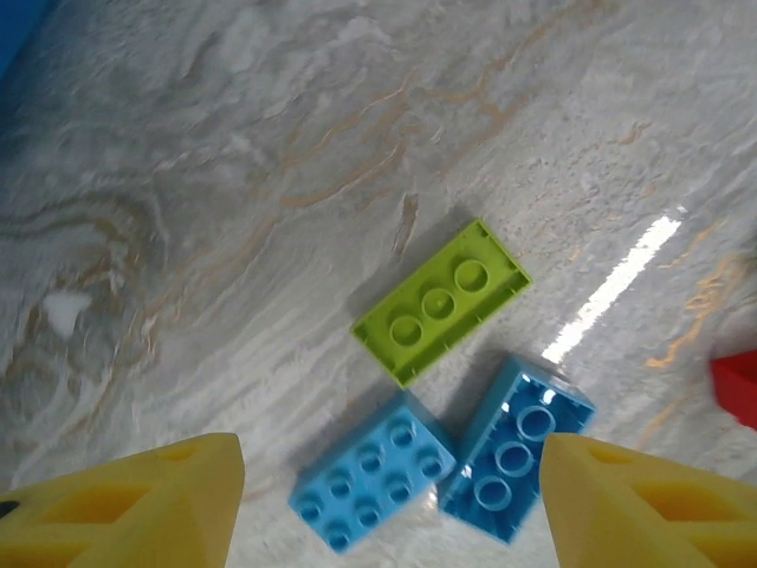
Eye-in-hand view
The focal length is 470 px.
Operator: To move the lime green brick at (440, 302) onto the spot of the red brick at (736, 383) by the shortest path, which way does it go in the image, left or right?
Robot: right
Operator: To make the red brick at (736, 383)'s bounding box enclose the lime green brick at (440, 302) as well, do you extend it on the right or left side?
Robot: left
